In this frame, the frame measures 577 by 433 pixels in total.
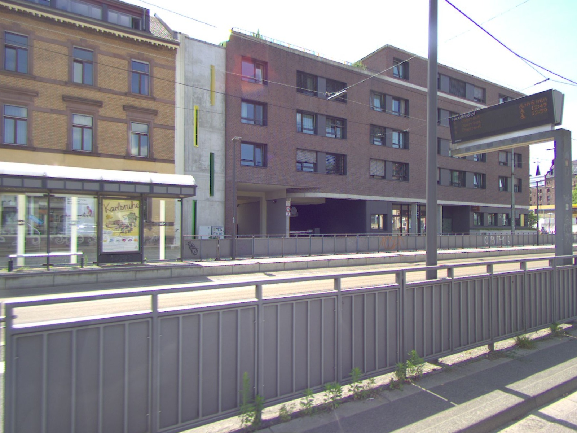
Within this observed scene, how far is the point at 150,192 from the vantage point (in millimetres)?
11107

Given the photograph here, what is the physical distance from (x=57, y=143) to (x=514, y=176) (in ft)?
155

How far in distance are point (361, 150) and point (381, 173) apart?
10.3ft

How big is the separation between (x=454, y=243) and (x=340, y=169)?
11.5m

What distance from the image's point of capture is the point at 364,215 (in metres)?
31.0

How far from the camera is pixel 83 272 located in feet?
31.8

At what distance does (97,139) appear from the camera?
67.4 feet

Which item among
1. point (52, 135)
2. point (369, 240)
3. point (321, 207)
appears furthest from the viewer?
point (321, 207)

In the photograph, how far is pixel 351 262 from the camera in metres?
14.6

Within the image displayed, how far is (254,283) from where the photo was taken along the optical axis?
9.76 m

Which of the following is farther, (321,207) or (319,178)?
(321,207)

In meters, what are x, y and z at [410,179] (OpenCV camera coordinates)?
(11.65, -3.41, 33.87)

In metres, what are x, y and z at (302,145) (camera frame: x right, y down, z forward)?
(1.10, -5.31, 27.63)

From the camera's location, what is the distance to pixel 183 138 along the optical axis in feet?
76.1

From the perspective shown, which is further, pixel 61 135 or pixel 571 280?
pixel 61 135

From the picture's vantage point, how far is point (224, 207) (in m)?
24.3

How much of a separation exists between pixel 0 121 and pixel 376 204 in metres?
26.6

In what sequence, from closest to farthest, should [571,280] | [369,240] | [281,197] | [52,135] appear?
[571,280], [369,240], [52,135], [281,197]

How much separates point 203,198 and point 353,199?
46.7 ft

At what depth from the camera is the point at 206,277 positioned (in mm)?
10908

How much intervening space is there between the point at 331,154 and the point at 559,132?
24.5 m

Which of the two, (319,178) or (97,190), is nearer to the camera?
(97,190)

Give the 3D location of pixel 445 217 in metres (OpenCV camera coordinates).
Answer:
(17.90, 0.16, 40.58)
